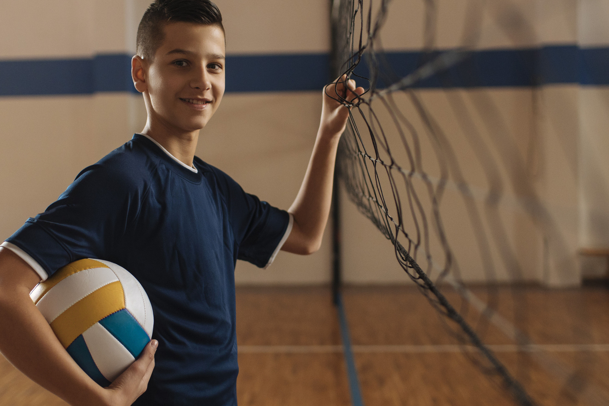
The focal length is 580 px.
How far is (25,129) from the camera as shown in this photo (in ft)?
15.6

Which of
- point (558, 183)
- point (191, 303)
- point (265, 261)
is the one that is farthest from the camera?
point (558, 183)

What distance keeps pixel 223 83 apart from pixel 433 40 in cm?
402

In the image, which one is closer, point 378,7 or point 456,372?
point 456,372

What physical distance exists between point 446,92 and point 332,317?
2.00 meters

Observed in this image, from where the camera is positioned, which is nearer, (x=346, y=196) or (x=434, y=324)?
(x=434, y=324)

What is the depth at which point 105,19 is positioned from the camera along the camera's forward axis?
4.57 meters

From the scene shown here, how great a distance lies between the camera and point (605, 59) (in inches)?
175

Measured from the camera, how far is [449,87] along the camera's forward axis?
15.2 feet

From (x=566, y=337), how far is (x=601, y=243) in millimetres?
1502

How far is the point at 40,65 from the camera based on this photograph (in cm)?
471

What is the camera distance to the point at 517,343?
354 cm

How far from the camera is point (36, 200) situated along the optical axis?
480 cm

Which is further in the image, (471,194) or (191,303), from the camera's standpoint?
(471,194)

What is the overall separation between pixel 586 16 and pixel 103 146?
3.87 meters

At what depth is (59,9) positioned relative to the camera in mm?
4682

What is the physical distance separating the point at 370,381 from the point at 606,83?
129 inches

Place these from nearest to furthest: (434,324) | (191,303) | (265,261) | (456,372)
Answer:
1. (191,303)
2. (265,261)
3. (456,372)
4. (434,324)

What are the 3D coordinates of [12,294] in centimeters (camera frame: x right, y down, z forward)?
(-40, 13, 78)

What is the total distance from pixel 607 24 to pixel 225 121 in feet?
9.96

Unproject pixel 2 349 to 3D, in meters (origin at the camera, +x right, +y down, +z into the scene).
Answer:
(-0.42, 0.21, 0.80)

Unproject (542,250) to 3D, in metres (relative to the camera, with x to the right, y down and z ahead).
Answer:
(1.87, 0.37, 4.70)

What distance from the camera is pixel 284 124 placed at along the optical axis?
4.81 m
